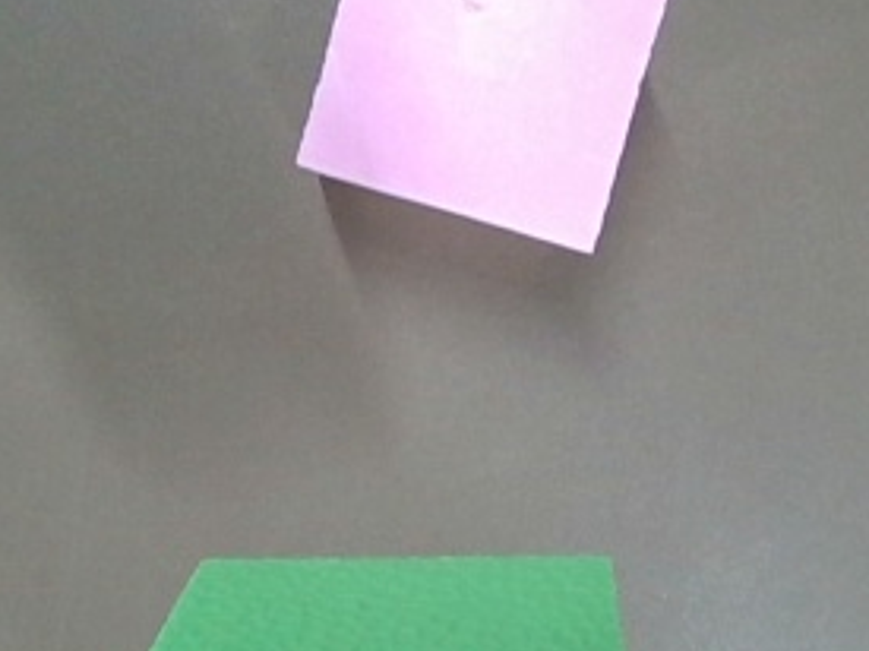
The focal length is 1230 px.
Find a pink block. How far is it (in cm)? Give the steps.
Location: (497, 26)
Opposite edges: (338, 16), (635, 103)
Size in the image = √((635 − 338)² + (103 − 16)²) = 309 px
Actual size ≈ 6.1 cm
Distance = focal length × actual size ÷ size in the image = 1230 × 6.1 ÷ 309 = 24.3 cm
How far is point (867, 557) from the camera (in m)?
0.323
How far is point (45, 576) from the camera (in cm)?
31.6
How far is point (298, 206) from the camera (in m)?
0.304
